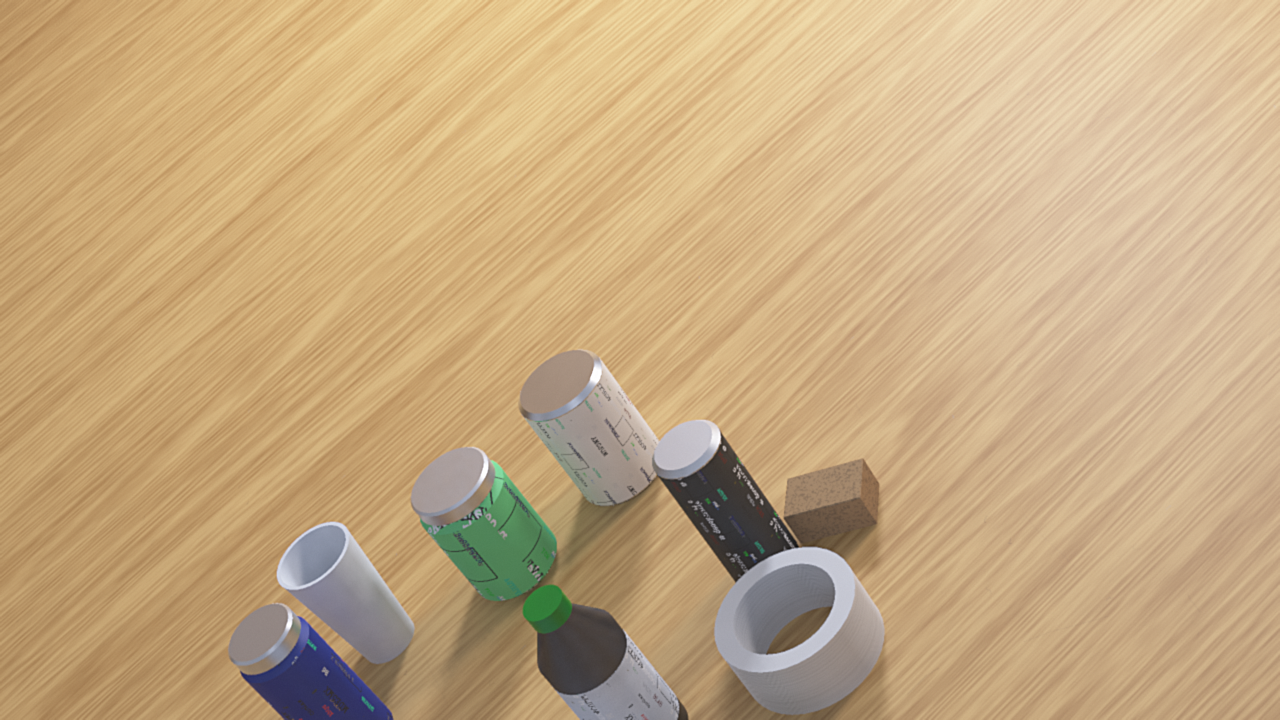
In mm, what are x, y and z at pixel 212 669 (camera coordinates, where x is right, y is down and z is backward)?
(-360, 261, -1731)

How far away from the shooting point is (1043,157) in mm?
1663

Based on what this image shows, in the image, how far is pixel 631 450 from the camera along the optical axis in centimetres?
159.2

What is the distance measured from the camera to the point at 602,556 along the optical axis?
1584mm

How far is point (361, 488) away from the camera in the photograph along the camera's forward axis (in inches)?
71.31

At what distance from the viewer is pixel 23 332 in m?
2.38

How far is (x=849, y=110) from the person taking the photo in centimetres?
185.1

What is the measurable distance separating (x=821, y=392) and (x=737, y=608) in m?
0.25

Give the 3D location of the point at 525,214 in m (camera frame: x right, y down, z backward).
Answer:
(-0.112, -0.142, -2.003)

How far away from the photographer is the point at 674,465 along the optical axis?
1.40 metres

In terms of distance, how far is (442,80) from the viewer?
2299mm

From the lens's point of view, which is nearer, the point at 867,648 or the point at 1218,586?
the point at 1218,586

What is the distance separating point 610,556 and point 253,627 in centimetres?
27.5

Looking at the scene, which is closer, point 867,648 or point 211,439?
point 867,648

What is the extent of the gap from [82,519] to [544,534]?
0.63 metres

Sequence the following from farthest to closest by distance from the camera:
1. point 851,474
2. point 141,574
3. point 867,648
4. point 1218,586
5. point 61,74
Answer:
point 61,74 > point 141,574 > point 851,474 > point 867,648 > point 1218,586

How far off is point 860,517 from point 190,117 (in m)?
1.39
